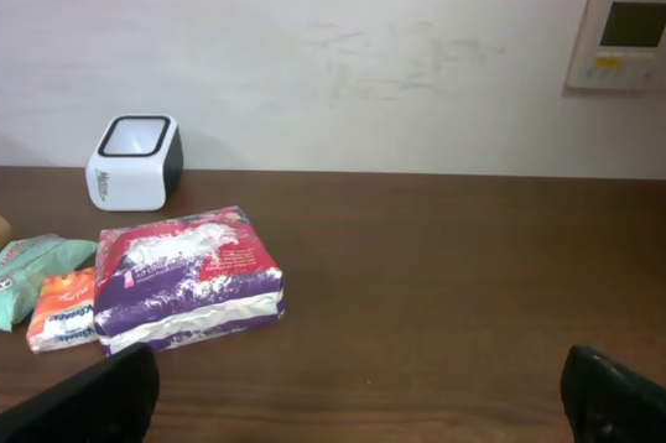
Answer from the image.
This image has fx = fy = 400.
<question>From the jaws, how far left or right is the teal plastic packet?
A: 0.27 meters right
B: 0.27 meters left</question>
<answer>B</answer>
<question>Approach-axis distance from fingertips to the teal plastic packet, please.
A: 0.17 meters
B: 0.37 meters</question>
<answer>A</answer>
